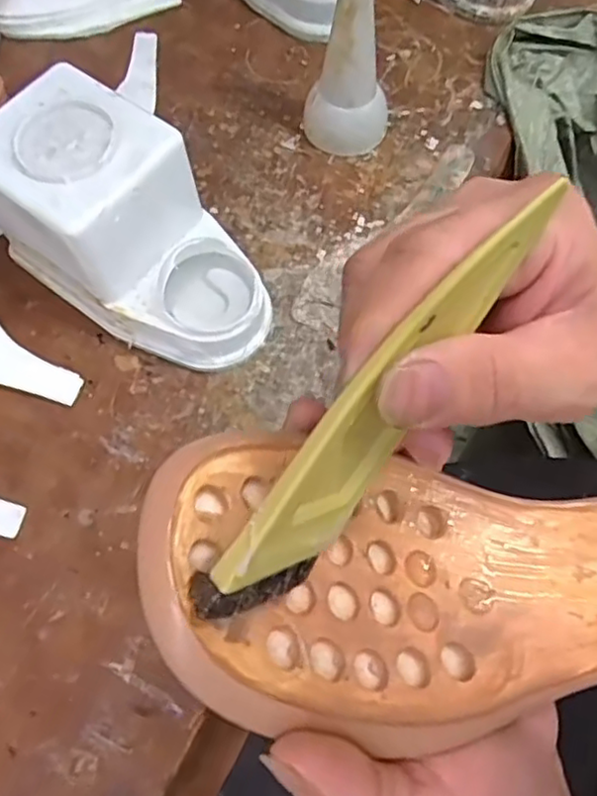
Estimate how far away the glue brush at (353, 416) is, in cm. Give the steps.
Opposite edges: (566, 178), (209, 620)
True size across the line of sight ≈ 14.6 cm
Size in pixels = √((566 - 209)² + (620 - 178)²) = 568 px
Focal length ≈ 660 px
Distance = focal length · true size / size in pixels = 660 · 14.6 / 568 = 17.0 cm
